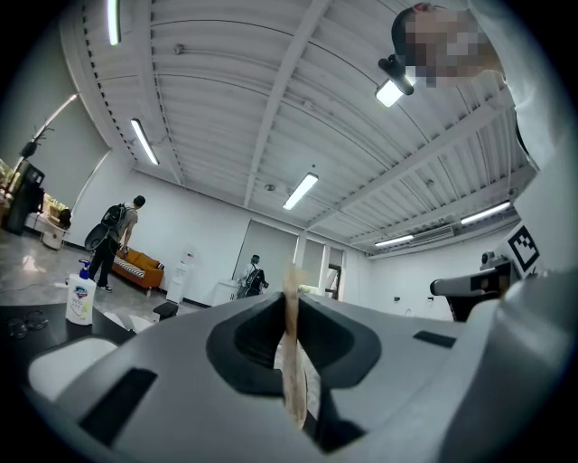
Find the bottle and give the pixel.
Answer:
[79, 299]

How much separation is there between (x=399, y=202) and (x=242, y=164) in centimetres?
321.9

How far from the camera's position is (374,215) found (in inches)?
117.21

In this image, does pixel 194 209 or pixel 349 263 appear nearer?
pixel 194 209

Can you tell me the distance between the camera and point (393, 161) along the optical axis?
1603mm

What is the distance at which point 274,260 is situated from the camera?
12.209 feet

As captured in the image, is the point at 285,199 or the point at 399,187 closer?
the point at 399,187

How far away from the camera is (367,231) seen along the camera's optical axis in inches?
149.43

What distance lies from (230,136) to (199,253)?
266.0 centimetres

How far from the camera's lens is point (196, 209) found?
3144 mm

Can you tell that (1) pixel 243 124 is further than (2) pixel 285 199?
No

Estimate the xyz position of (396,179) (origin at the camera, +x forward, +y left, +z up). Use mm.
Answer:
(1680, -1634, 749)

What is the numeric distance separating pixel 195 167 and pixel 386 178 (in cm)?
375.5

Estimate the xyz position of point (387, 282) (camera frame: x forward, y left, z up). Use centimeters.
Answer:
(404.3, -351.9, -191.3)

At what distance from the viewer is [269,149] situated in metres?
1.960

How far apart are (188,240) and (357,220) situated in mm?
4267

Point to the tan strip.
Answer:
[295,381]

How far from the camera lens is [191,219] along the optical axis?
3039mm

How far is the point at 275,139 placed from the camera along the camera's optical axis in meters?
1.771
